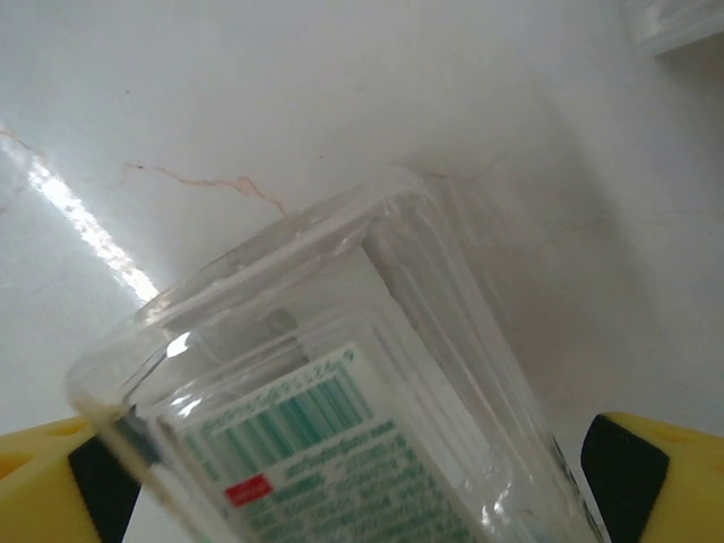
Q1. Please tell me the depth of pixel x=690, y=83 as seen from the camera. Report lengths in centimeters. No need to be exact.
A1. 10 centimeters.

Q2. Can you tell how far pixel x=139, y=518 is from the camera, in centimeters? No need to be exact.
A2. 13 centimeters.

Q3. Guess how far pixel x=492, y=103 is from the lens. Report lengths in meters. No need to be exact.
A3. 0.10 meters.

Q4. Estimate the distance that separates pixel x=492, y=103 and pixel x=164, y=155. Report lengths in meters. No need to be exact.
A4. 0.08 meters.

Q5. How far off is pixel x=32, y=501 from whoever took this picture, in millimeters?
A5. 64 millimeters.

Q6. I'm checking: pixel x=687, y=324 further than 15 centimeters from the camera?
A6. No.

